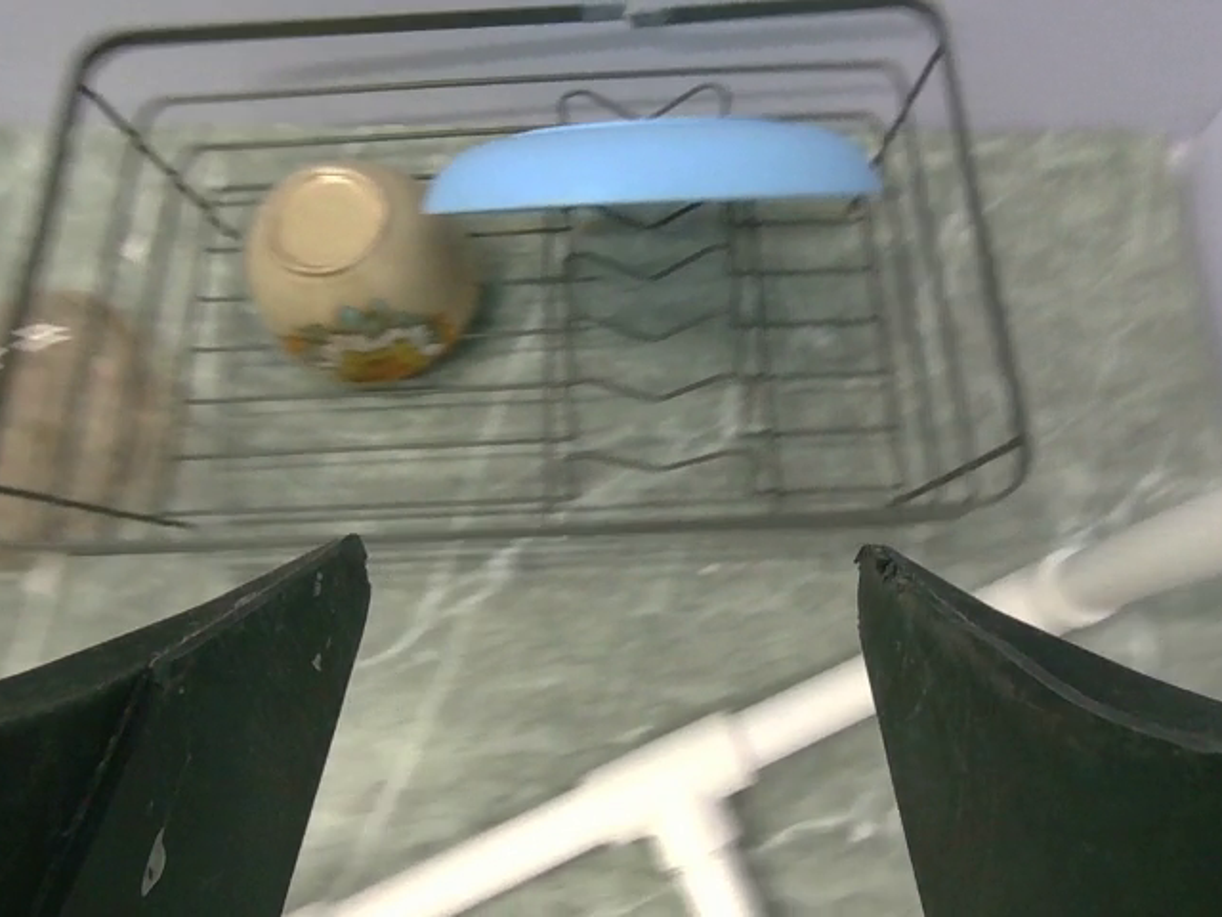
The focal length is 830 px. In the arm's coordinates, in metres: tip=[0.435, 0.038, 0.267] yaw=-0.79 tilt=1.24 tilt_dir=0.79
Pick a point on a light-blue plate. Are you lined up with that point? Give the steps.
Light-blue plate: at (661, 161)
Going straight down, the gripper lands at: (649, 694)
Offset right in the picture ~ 0.009 m
Offset up in the picture ~ 0.160 m
Picture right, in the arm's axes = (cos(yaw), sin(yaw)) = (cos(-0.79), sin(-0.79)) = (0.704, -0.710)
Picture up, in the arm's axes = (-sin(yaw), cos(yaw)) = (0.710, 0.704)
Move = offset right * picture right + offset up * picture up = 0.009 * (0.704, -0.710) + 0.160 * (0.710, 0.704) = (0.120, 0.106) m
New position = tip + move = (0.435, 0.038) + (0.120, 0.106) = (0.555, 0.144) m
Distance to move = sqrt(0.120**2 + 0.106**2) = 0.160 m
Lined up (within 0.02 m)? 0.160 >= 0.02, so no
